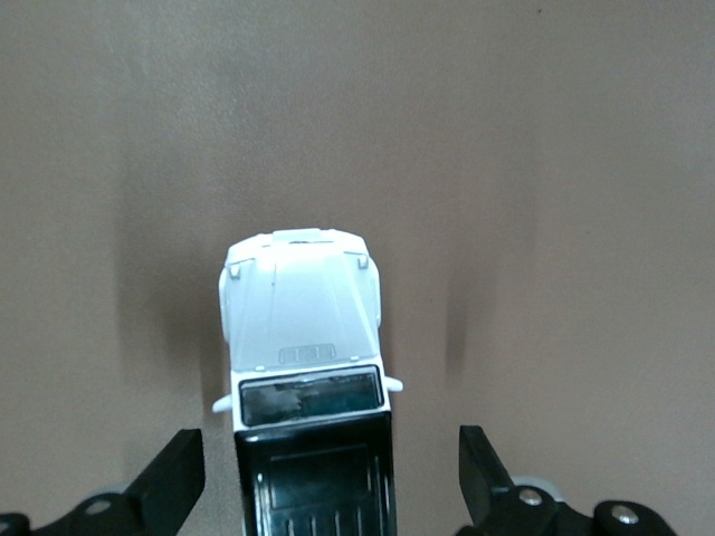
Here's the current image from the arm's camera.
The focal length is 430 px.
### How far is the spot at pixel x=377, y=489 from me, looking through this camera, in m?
0.123 metres

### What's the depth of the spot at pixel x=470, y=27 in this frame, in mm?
162 millimetres

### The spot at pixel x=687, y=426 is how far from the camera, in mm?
202 millimetres

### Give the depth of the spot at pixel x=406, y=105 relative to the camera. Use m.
0.161 metres

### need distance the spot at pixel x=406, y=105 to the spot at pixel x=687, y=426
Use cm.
19.6 centimetres

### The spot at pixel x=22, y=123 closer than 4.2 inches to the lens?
no

